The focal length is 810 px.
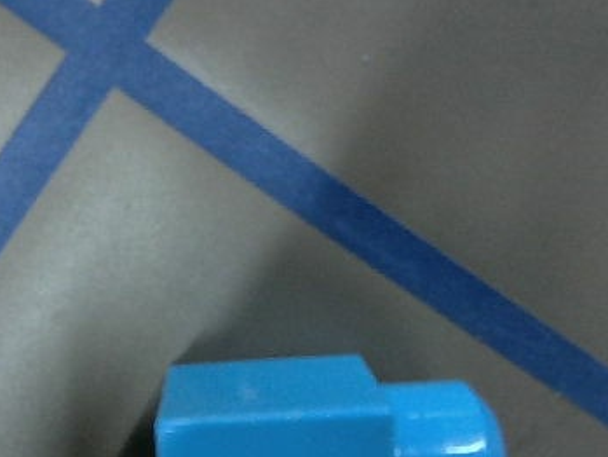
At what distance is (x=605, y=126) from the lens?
15.8cm

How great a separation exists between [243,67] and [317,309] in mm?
48

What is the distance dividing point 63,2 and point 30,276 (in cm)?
5.1

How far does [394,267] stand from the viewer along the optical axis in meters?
0.157

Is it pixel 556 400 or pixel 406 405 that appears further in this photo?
pixel 556 400

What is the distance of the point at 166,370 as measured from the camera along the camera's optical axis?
0.508ft

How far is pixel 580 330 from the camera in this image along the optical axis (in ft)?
0.535

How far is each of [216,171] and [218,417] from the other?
4.9cm

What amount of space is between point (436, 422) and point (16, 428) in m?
0.079

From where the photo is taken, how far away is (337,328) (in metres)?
0.157

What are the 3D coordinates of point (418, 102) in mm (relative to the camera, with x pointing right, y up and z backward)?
(22, 24, -153)

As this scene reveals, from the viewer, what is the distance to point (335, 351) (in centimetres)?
15.8

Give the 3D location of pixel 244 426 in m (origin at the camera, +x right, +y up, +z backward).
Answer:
(-0.009, -0.030, -0.121)

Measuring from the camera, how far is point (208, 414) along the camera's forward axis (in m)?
0.121

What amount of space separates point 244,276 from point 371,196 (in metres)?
0.029

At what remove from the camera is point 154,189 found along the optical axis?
0.492ft

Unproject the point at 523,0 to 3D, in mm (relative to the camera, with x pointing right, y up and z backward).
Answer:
(41, 43, -153)

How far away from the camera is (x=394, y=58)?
0.497ft

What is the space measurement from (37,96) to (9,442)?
0.066 metres

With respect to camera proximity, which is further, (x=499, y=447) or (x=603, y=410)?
(x=603, y=410)
